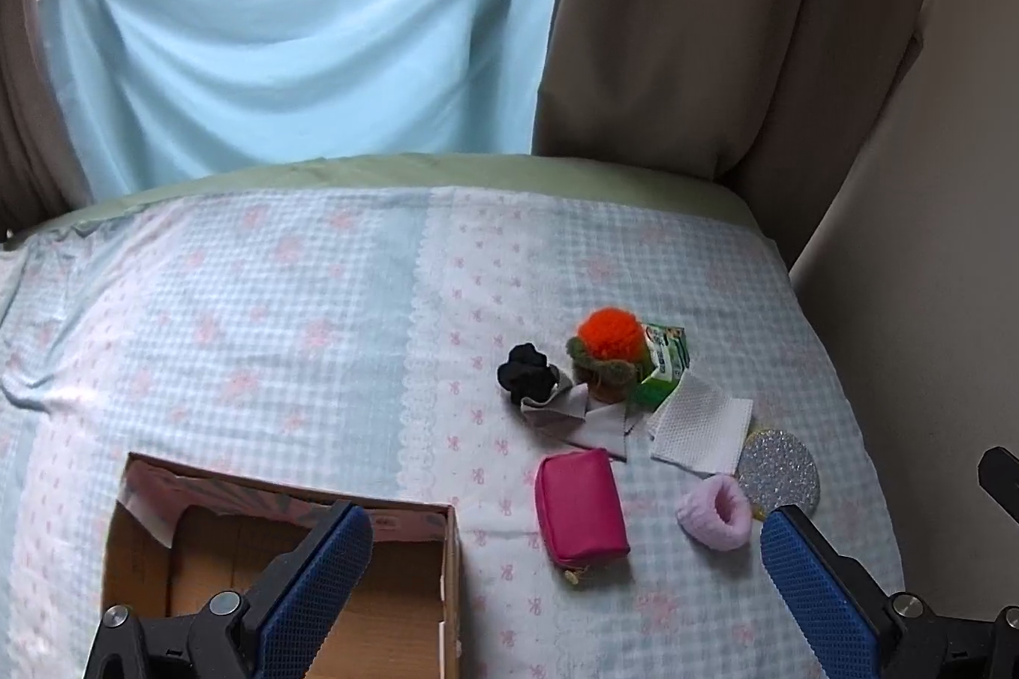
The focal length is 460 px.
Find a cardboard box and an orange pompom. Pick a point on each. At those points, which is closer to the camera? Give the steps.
Cardboard box: at (190, 533), depth ≈ 32.0 cm
Orange pompom: at (611, 334), depth ≈ 46.0 cm
Depths: 32.0 < 46.0
Closer to the camera: cardboard box
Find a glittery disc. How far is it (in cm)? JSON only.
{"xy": [778, 473], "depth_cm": 45.8}
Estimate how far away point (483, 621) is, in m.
0.353
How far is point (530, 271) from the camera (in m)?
0.566
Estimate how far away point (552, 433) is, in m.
0.457
